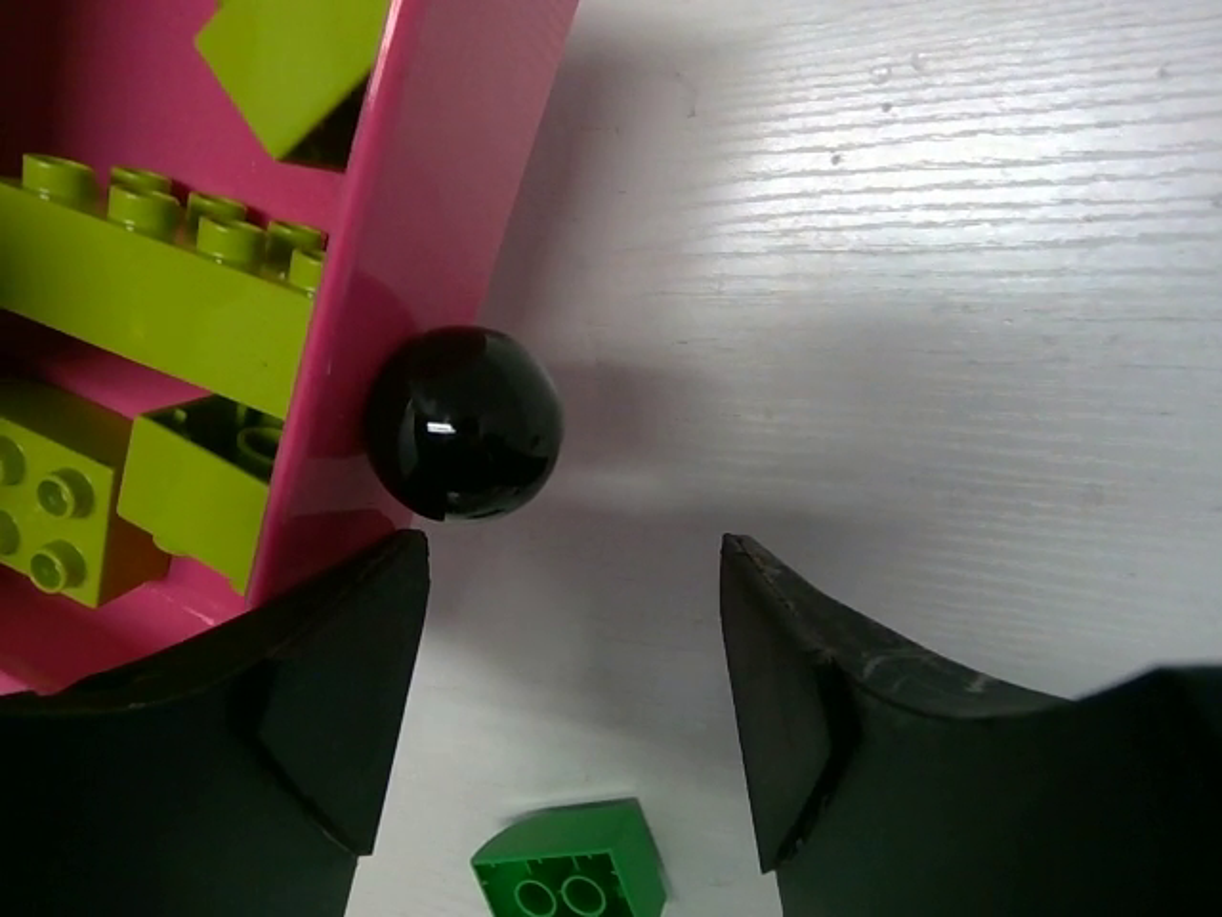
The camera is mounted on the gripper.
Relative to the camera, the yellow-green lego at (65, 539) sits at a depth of fourteen centimetres.
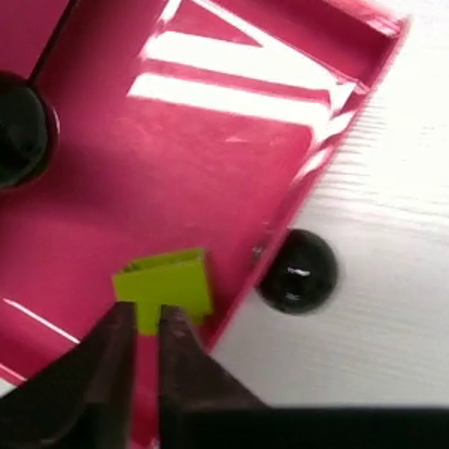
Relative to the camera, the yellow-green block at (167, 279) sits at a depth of twenty centimetres.
